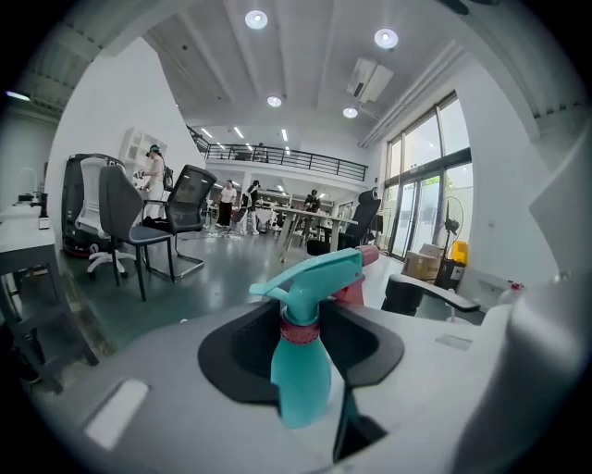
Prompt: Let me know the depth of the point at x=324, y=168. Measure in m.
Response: 5.640 m

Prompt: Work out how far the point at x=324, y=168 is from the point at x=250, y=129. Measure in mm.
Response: 4598 mm

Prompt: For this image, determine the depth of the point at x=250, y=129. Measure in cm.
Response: 616.6 cm

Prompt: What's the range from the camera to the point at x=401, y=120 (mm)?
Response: 3070 mm

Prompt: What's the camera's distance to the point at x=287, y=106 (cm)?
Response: 498.4 cm

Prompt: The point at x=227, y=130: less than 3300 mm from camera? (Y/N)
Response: N

